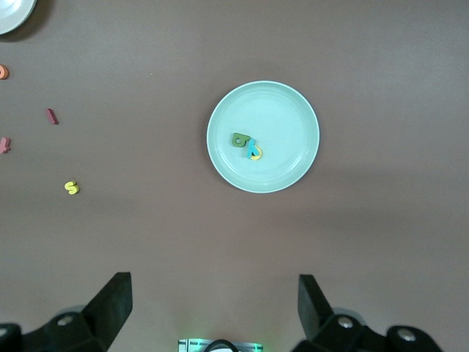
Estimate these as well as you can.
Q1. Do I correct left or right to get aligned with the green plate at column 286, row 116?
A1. right

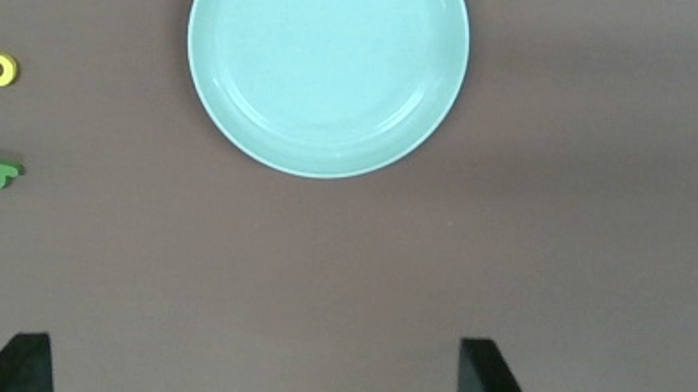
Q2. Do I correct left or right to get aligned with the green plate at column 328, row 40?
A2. right

